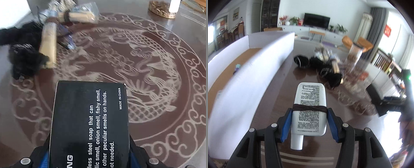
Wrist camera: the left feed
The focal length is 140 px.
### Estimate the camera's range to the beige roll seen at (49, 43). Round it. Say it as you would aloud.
Twenty centimetres

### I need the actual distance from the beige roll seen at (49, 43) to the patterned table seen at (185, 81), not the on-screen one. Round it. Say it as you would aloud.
Twenty-three centimetres

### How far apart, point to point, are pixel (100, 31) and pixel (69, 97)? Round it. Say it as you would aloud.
Nineteen centimetres

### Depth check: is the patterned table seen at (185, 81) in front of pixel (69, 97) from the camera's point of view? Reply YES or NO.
NO

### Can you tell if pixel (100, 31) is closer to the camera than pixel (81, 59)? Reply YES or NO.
NO

